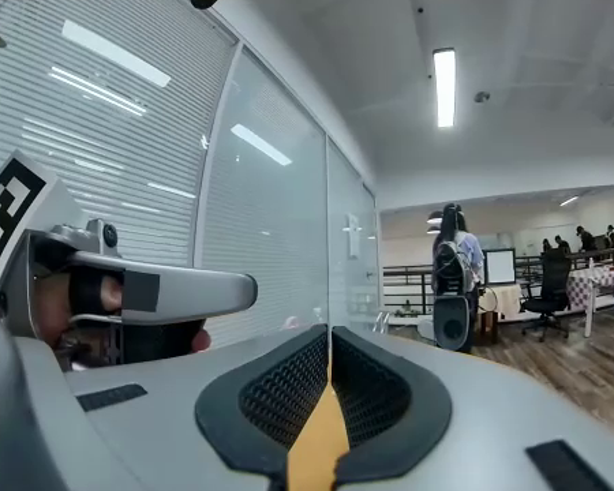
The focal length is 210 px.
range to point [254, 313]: 0.97 meters
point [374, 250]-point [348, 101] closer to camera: Point [348, 101]
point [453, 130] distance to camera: 2.86 meters
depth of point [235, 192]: 0.90 meters
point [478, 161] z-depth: 2.70 meters
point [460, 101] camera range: 2.28 meters
